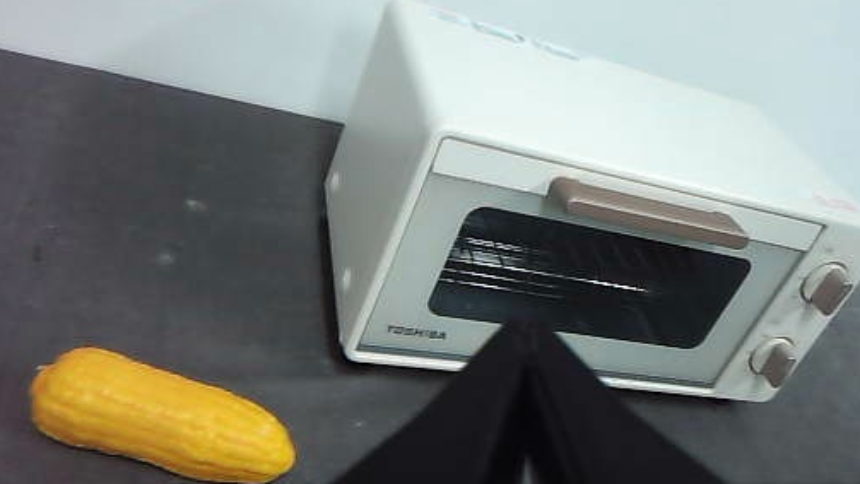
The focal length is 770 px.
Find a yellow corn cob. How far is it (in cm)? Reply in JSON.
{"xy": [98, 399], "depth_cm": 38.9}
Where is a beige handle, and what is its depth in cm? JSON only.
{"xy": [582, 200], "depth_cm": 44.3}
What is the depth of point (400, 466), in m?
0.083
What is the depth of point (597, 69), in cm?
61.7
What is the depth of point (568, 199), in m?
0.443
